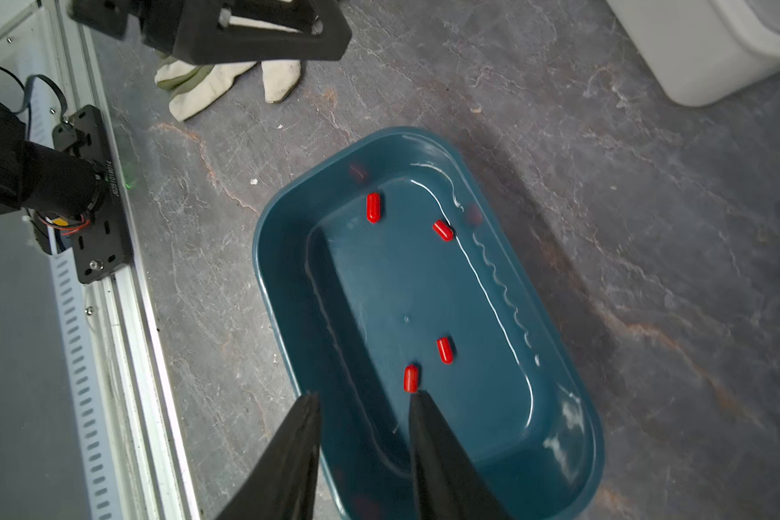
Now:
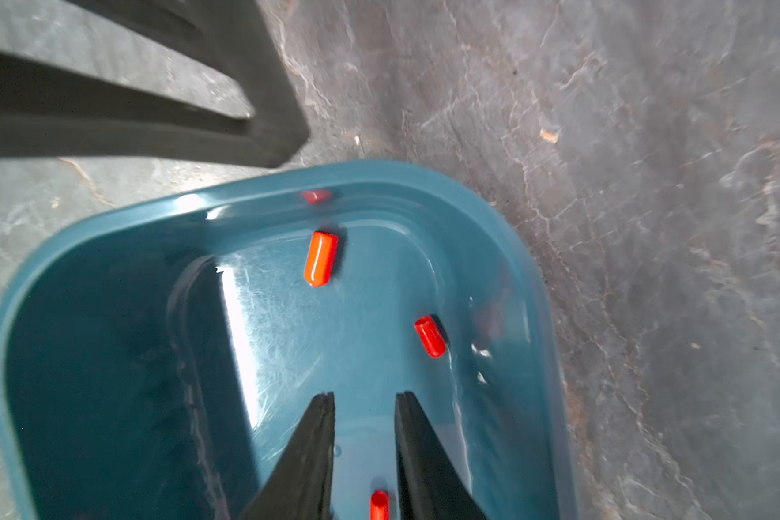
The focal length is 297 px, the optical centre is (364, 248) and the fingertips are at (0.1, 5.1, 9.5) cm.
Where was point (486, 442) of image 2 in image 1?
[495, 285]
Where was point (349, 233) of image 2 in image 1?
[384, 190]
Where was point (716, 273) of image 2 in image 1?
[605, 142]
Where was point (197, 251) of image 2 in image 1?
[311, 225]
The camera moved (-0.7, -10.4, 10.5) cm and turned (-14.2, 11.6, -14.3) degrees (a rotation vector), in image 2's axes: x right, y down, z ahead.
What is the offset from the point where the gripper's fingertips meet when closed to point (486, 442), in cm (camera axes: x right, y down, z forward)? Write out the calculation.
In image 1: (495, 285)
Lens distortion: small
Corrected for the turn = (495, 285) rotated by (14.2, -11.6, 14.3) degrees = (424, 233)
Disparity in y = 233 - 442 = -209 px
Pixels from centre = 233 - 248 = -15 px
Depth = (focal length × move down - pixels from centre × move ahead) / disparity = (297 × (-10.4) - (-15) × 10.5) / (-209) = (-3088.8 - (-157.5)) / (-209) = -2931.3 / (-209) = 14.0 cm
Right of the camera ≈ 5.8 cm
Down from the camera ≈ 8.6 cm
Offset = (right, down, depth) - fingertips = (5.8, 8.6, 14.0) - (0.1, 5.1, 9.5) = (5.7, 3.5, 4.5) cm
Between the fingers? no
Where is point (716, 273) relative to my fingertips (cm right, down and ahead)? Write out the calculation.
In image 1: (605, 142)
Lens distortion: small
Corrected for the turn = (605, 142) rotated by (14.2, -11.6, 14.3) degrees = (560, 129)
Disparity in x = 560 - 716 = -156 px
Pixels from centre = 560 - 364 = 196 px
Depth = (focal length × move right - pixels from centre × move ahead) / disparity = (297 × (-0.7) - 196 × 10.5) / (-156) = (-207.9 - 2058) / (-156) = -2265.9 / (-156) = 14.5 cm
Right of the camera = (x - centre x) × depth / focal length = (716 - 364) × 14.5 / 297 = 17.2 cm
Down from the camera = (y - centre y) × depth / focal length = (273 - 248) × 14.5 / 297 = 1.2 cm
Offset = (right, down, depth) - fingertips = (17.2, 1.2, 14.5) - (0.1, 5.1, 9.5) = (17.1, -3.9, 5.0) cm
Between the fingers? no
